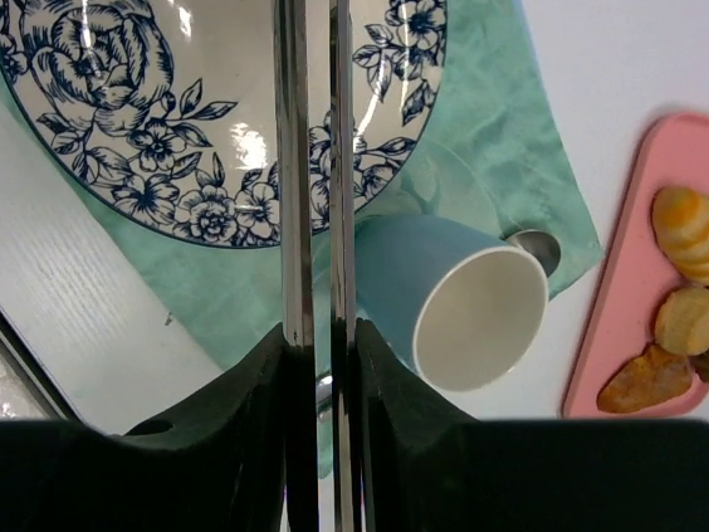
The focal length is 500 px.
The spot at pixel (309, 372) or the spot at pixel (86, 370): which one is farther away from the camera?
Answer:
The spot at pixel (86, 370)
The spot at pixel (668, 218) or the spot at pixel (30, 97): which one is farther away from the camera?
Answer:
The spot at pixel (668, 218)
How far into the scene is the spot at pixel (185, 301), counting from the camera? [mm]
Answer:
282 millimetres
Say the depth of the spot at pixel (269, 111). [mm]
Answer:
259 millimetres
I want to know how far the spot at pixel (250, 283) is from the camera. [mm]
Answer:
293 millimetres
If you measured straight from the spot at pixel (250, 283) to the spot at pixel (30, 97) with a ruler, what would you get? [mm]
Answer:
143 millimetres
